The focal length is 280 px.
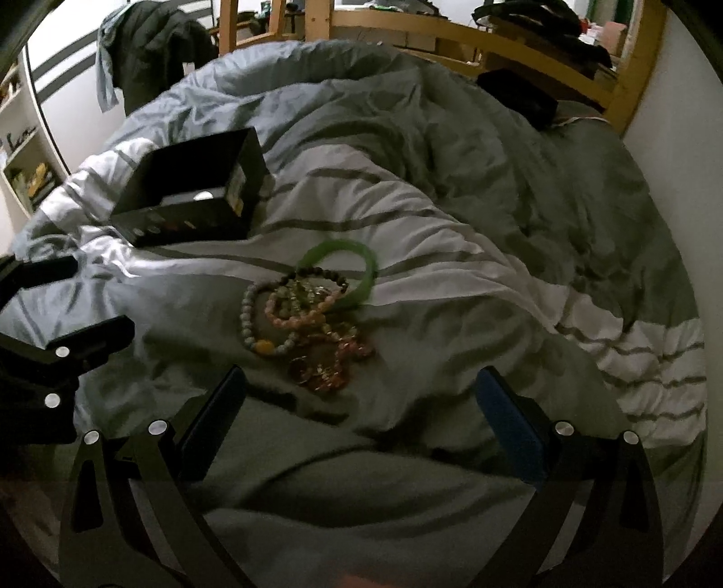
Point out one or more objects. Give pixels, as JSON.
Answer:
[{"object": "green bangle", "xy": [357, 267]}]

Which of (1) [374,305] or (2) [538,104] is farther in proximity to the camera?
(2) [538,104]

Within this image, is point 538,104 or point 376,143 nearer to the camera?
point 376,143

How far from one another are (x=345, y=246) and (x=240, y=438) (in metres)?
0.19

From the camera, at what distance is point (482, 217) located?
0.28 meters

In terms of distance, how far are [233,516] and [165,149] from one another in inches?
15.36

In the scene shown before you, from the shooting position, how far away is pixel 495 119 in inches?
14.47

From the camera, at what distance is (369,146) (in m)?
0.29

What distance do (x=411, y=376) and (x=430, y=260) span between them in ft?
0.30

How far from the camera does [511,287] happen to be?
194 millimetres

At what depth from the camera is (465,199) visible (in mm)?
305

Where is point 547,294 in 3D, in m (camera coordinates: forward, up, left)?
(0.241, -0.002, -0.190)

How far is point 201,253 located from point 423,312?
22.8cm

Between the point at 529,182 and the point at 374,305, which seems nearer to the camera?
the point at 374,305

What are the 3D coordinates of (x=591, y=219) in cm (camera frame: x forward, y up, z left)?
(28.9, 10.6, -32.9)

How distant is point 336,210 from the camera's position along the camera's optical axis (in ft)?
0.84

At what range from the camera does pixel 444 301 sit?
0.643 ft

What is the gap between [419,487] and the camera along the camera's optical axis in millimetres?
127
